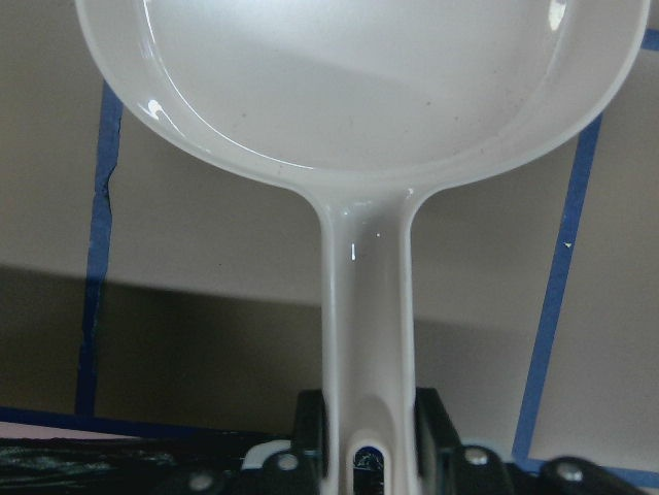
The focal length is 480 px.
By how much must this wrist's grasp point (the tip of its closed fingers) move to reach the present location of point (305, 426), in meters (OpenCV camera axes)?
(-0.019, -0.009, -0.029)

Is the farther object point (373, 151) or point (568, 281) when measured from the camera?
point (568, 281)

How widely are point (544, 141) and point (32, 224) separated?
24.8 centimetres

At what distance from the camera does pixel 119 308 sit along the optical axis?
0.247 m

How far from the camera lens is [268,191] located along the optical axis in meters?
0.242

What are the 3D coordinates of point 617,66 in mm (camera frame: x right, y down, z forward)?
(119, -76, 199)

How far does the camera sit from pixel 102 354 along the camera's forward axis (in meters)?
0.249

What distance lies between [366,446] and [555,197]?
171 mm

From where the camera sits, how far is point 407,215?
0.545ft

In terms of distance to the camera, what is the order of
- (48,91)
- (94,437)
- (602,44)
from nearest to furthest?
(602,44) < (48,91) < (94,437)

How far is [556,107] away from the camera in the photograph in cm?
21.2

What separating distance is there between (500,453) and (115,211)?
0.796 feet

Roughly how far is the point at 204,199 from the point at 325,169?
7.2 cm

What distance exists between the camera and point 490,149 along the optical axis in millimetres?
213

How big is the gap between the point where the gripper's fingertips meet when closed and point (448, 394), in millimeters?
116

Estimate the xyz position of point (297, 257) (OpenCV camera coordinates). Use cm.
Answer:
(-1.8, 0.5, 24.8)

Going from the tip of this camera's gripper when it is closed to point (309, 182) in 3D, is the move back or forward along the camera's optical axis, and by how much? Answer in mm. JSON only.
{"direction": "forward", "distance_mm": 19}

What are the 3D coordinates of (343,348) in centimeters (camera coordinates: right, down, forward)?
(0.4, 3.3, 15.5)

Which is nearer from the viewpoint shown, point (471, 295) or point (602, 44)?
point (602, 44)

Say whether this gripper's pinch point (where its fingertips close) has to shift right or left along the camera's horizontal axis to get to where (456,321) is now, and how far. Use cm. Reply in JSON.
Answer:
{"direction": "right", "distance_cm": 5.5}

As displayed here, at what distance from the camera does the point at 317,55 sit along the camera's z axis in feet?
0.680

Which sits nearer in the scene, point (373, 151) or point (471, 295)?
point (373, 151)

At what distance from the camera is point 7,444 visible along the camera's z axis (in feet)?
0.722

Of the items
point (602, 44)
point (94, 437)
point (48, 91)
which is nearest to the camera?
point (602, 44)

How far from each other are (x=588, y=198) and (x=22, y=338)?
11.94 inches

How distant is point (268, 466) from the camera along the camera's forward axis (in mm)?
111
